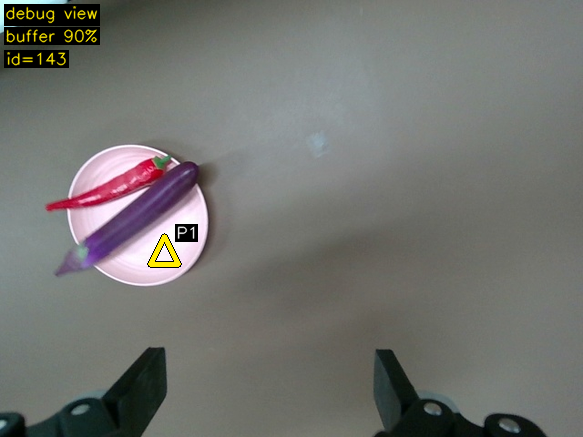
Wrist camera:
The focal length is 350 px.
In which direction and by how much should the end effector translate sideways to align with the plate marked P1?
18.1 cm to the left
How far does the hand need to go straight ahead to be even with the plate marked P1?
Around 35.2 cm
